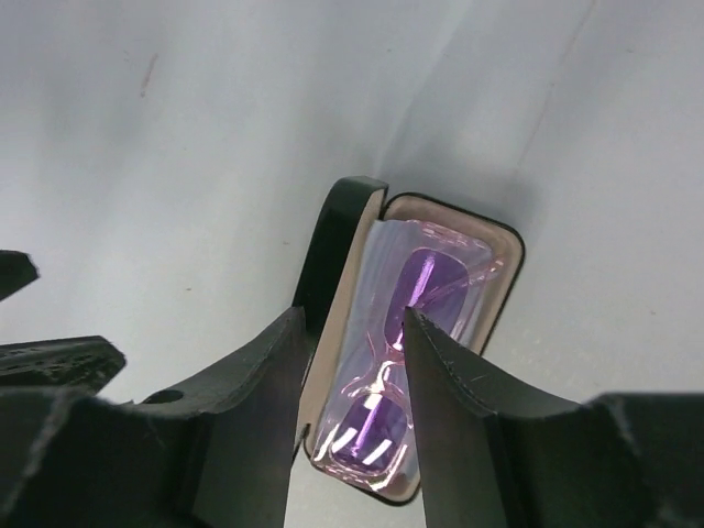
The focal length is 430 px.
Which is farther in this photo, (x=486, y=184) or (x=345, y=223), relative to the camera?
(x=486, y=184)

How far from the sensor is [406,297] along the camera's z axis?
203mm

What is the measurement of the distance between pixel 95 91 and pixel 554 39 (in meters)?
0.25

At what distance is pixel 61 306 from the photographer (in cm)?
28.5

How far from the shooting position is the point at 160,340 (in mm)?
270

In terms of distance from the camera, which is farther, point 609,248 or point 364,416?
point 364,416

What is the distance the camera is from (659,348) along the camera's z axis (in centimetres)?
20.1

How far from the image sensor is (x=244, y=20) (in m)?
0.22

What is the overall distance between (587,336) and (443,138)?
119 millimetres

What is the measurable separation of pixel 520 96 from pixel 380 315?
120mm

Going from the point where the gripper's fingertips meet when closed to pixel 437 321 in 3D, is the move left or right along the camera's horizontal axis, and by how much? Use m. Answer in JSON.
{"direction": "right", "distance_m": 0.039}

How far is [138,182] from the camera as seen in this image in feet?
0.83

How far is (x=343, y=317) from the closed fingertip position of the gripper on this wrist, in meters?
0.07

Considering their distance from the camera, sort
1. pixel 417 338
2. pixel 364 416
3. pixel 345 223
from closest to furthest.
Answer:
pixel 417 338, pixel 345 223, pixel 364 416

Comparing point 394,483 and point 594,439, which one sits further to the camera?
point 394,483

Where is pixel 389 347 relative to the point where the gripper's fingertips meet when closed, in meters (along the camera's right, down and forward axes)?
(0.017, 0.022, 0.061)

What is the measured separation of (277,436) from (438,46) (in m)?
0.18

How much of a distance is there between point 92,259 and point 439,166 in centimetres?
22.1

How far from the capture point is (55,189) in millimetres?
267

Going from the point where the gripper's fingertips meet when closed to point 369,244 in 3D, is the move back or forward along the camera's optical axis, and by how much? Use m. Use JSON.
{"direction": "forward", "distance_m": 0.053}

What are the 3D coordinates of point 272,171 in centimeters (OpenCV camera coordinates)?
(-4.5, -5.1, 23.1)

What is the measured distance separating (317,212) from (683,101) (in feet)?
0.56

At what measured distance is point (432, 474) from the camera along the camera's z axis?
0.301 ft

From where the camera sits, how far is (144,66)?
0.24 meters

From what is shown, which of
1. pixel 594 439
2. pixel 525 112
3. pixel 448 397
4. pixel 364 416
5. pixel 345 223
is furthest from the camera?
pixel 364 416

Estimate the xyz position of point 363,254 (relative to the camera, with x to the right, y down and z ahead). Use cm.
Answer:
(0.3, -0.6, 20.3)

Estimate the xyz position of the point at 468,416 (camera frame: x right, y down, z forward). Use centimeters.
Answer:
(1.6, 2.2, 6.3)
